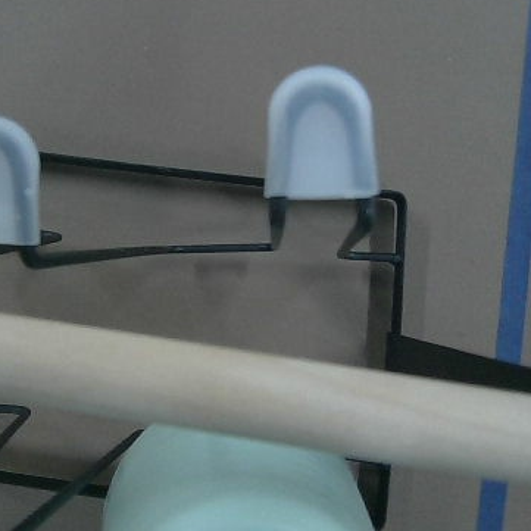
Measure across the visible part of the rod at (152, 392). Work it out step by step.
Real span ≈ 1.3 cm
Opposite edges: (148, 423), (162, 338)
Span in the image = √((162 − 148)² + (423 − 338)²) = 86 px
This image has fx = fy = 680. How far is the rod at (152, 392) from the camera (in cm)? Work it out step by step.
Depth = focal length × real span ÷ span in the image = 680 × 1.3 ÷ 86 = 10.3 cm
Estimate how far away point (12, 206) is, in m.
0.131
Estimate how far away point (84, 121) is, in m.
0.295
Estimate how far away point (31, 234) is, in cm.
13.1
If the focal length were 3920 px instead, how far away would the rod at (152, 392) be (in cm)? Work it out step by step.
Depth = focal length × real span ÷ span in the image = 3920 × 1.3 ÷ 86 = 59.3 cm
